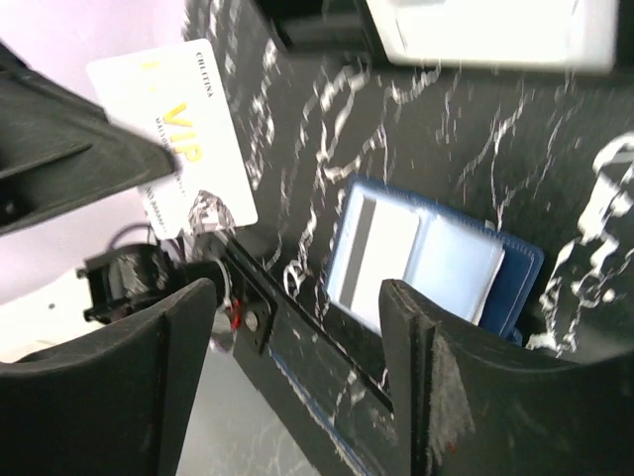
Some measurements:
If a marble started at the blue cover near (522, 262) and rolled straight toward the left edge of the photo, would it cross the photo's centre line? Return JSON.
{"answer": "yes"}
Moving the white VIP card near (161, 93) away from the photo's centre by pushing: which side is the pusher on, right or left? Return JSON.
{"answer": "right"}
